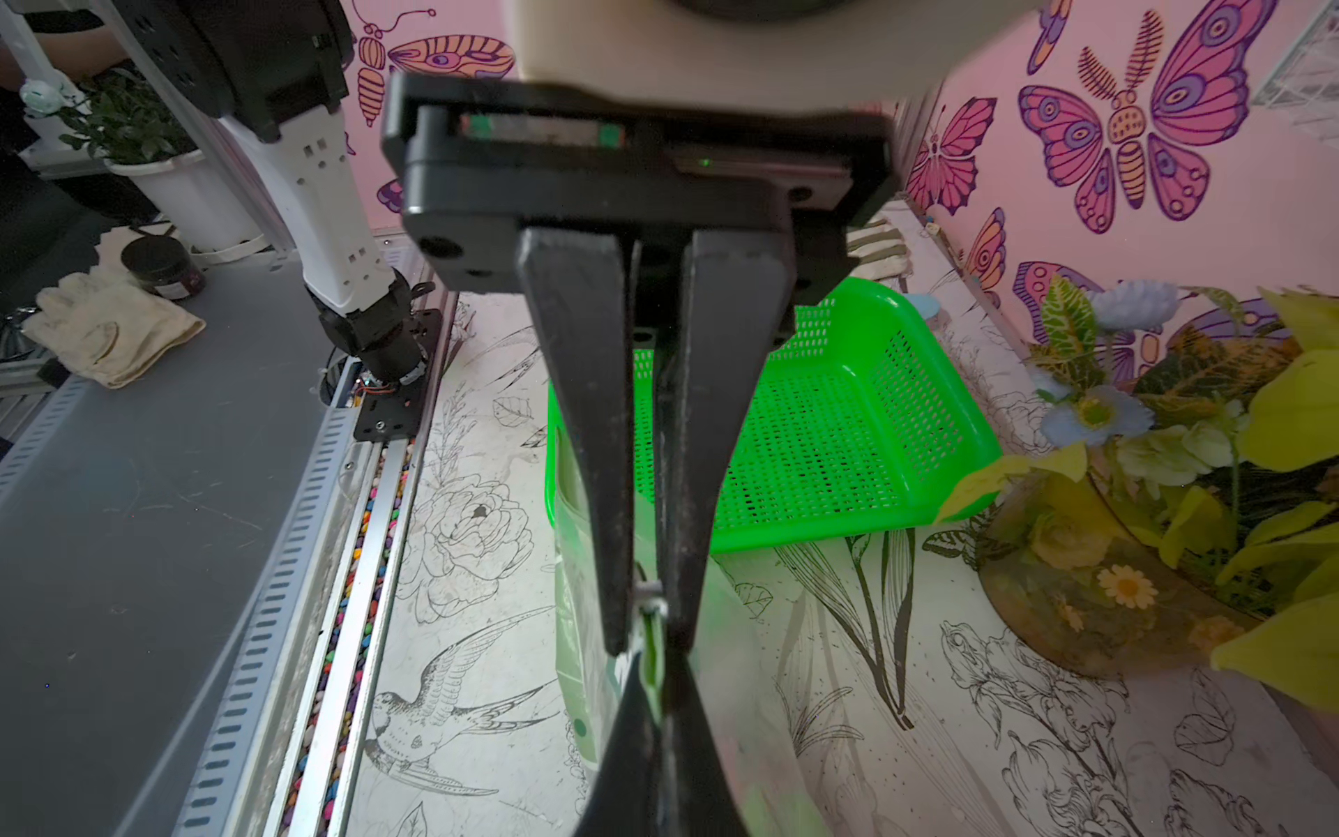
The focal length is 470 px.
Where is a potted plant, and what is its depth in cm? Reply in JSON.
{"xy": [1155, 542], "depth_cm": 27.9}
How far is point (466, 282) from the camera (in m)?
0.118
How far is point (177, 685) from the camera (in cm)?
41.3
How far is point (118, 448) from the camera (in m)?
0.563
